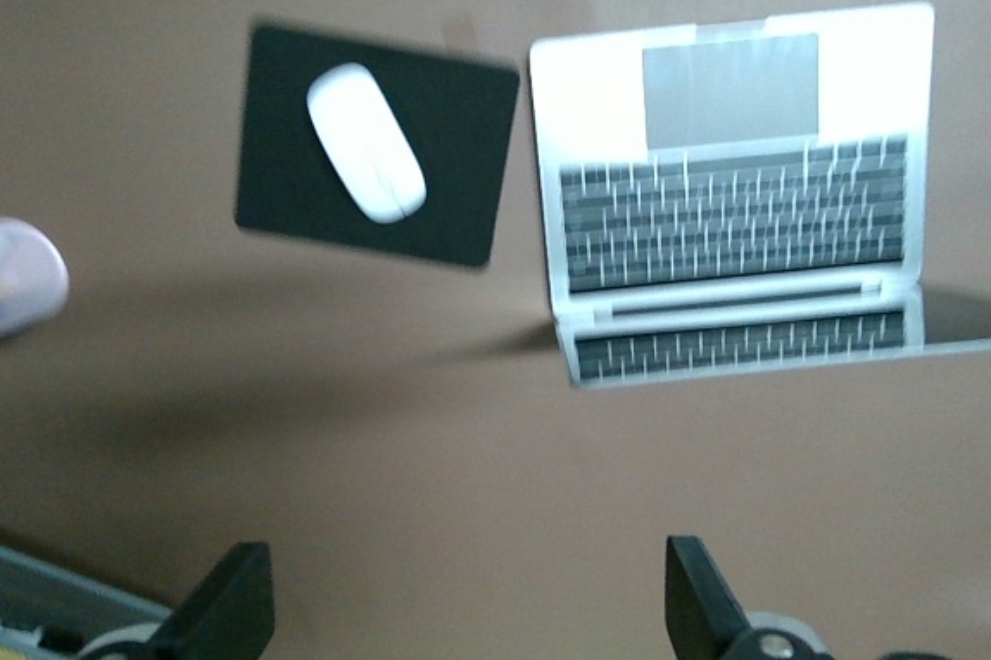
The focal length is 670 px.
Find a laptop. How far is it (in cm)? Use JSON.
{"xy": [734, 168], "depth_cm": 51.9}
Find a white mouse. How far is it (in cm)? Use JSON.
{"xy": [368, 151], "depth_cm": 49.8}
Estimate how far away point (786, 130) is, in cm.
51.3
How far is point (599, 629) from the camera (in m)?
0.621
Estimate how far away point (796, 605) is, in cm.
61.6
